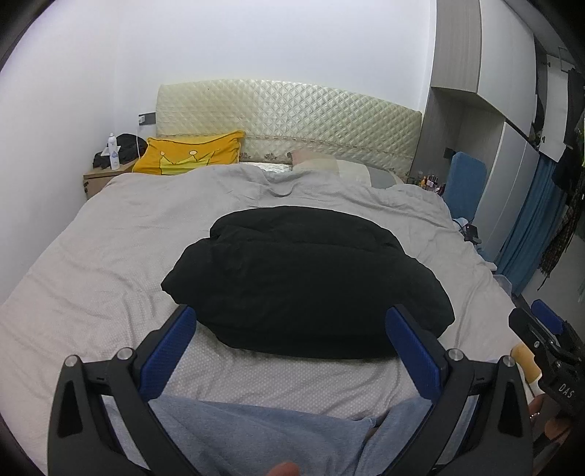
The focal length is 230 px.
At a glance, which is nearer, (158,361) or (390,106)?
(158,361)

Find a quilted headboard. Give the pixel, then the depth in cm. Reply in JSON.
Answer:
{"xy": [292, 121], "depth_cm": 118.4}

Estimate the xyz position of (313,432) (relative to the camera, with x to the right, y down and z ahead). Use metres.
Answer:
(0.031, 0.265, 0.225)

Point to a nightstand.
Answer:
(100, 178)

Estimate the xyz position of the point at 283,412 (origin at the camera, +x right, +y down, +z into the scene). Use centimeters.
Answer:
(-1.0, 24.8, 25.6)

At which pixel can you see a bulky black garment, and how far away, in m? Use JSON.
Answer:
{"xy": [303, 282], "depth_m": 0.329}

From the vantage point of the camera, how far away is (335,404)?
11.41 inches

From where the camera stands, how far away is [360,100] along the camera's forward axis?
110.8cm

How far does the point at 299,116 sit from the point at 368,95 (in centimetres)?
48.5

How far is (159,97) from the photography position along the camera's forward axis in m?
1.000

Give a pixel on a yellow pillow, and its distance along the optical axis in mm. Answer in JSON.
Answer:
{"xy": [190, 156], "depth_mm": 1049}

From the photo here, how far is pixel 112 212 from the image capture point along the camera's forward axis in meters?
0.636

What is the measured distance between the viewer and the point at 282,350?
32.8 centimetres

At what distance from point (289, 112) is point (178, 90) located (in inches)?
27.79

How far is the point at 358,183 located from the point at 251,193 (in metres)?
0.473

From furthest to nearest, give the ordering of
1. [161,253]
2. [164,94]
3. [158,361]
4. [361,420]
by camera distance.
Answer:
[164,94] → [161,253] → [361,420] → [158,361]

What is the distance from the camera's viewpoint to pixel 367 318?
1.042ft

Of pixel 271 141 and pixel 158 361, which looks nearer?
pixel 158 361

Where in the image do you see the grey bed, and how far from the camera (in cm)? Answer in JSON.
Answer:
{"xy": [109, 264], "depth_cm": 45.0}

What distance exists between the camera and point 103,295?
372mm

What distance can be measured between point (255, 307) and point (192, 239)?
0.364 meters

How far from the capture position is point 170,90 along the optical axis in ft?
3.256
